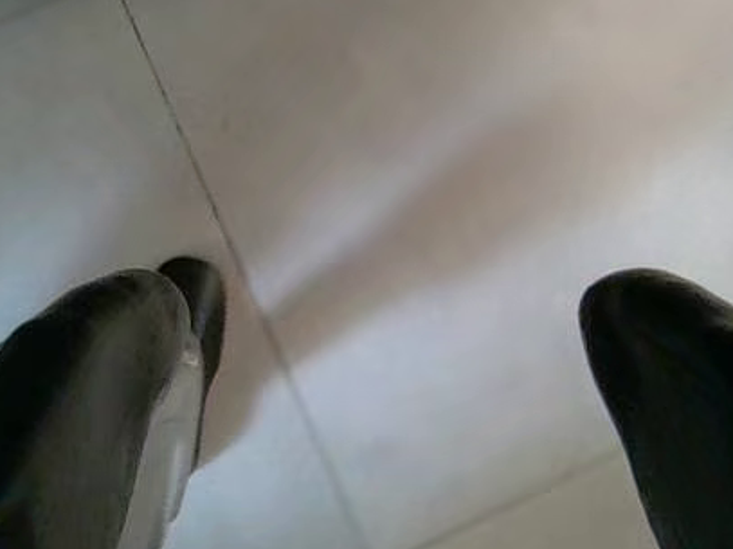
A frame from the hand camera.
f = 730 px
the depth at pixel (x=548, y=44) (inches)? Return JSON.
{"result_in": 24.9}
the depth at pixel (x=352, y=483) (inches)? Return JSON.
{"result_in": 25.9}
the depth at pixel (x=51, y=152) (inches)? Return JSON.
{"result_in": 23.0}
the depth at pixel (x=535, y=150) (inches)? Return JSON.
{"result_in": 25.2}
the depth at pixel (x=501, y=69) (inches)? Return JSON.
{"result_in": 24.7}
the depth at pixel (x=481, y=535) (inches)? Return JSON.
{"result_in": 26.6}
